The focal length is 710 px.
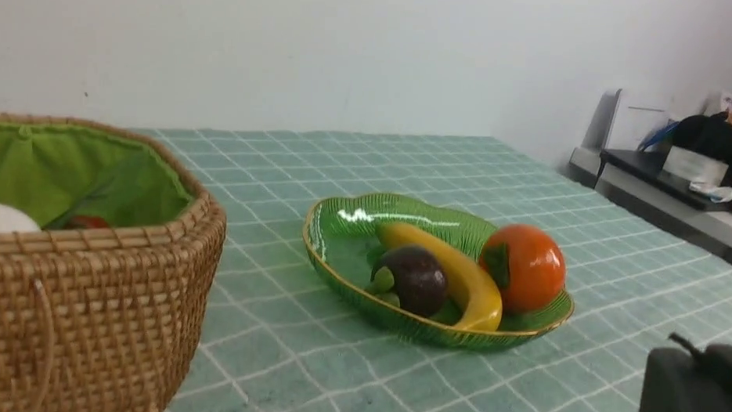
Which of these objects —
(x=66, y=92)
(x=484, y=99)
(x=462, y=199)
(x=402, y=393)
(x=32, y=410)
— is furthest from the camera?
(x=484, y=99)

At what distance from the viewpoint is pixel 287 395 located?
0.491 metres

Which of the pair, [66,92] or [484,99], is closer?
[66,92]

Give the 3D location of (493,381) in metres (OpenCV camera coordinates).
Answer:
(0.104, 0.144, 0.569)

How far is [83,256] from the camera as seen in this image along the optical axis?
0.335m

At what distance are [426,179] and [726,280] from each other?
0.444 m

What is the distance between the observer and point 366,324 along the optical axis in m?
0.597

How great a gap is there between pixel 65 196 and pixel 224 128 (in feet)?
1.557

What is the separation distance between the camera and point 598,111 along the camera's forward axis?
4.899 ft

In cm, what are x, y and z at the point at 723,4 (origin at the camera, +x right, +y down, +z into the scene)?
(83.6, -47.3, 161.7)

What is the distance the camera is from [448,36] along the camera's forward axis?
3.647 feet

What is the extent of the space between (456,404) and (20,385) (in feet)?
0.995

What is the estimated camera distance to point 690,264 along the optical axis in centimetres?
98.5

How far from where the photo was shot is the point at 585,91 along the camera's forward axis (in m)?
1.431

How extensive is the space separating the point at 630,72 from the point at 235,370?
1256 mm

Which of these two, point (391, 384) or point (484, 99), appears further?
point (484, 99)

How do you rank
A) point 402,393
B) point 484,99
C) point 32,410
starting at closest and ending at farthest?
point 32,410 → point 402,393 → point 484,99

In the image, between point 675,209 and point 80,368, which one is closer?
point 80,368

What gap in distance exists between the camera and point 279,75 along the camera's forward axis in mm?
939

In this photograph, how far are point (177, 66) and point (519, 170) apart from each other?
0.597 m

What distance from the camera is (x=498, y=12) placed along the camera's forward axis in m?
1.157

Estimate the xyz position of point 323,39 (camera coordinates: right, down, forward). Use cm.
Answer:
(-5.6, -22.3, 95.9)

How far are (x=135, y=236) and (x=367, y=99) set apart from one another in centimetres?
73.7
